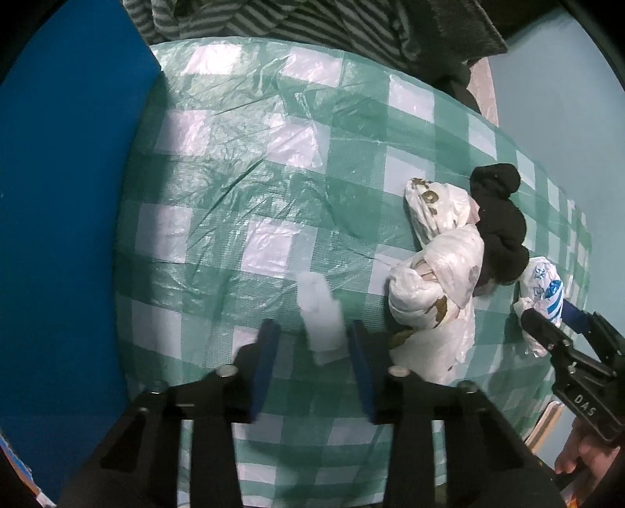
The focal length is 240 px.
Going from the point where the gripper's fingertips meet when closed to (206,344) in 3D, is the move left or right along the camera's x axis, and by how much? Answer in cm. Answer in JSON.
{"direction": "left", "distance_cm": 5.9}

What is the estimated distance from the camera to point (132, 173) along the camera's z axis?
0.107 meters

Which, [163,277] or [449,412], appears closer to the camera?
[449,412]

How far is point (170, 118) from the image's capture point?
0.107 metres

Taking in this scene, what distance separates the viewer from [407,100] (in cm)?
12.5

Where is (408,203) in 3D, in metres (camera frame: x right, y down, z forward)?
(0.054, -0.033, 0.123)

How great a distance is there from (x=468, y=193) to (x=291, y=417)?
19.2 cm

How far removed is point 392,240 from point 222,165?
103 millimetres

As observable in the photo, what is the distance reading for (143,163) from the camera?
4.22 inches

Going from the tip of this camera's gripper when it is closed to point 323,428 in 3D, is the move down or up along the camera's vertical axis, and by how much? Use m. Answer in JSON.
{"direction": "down", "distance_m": 0.078}

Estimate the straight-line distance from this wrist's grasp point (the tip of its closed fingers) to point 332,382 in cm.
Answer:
4.0

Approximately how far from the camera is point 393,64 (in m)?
0.245

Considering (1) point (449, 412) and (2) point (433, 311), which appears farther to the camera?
(2) point (433, 311)

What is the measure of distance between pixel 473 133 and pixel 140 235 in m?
0.239

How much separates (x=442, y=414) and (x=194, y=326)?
0.127m

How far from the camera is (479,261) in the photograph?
9.4 cm

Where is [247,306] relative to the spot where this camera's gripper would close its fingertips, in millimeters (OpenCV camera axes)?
(-34, -12, -8)

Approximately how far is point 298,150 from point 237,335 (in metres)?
0.106

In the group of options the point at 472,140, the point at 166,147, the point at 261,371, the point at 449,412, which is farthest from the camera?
the point at 472,140

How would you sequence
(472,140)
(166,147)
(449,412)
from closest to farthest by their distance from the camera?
(449,412), (166,147), (472,140)

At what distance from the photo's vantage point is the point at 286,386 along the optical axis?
129mm

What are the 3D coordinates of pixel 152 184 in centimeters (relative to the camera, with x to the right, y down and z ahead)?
(-9.1, -4.5, 10.9)

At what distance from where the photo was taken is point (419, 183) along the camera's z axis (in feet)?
0.388

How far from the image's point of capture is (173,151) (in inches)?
4.31

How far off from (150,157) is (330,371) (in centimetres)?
16.6

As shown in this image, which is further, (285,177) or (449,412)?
(285,177)

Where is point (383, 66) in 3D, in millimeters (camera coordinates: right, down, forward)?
(51, -138, 120)
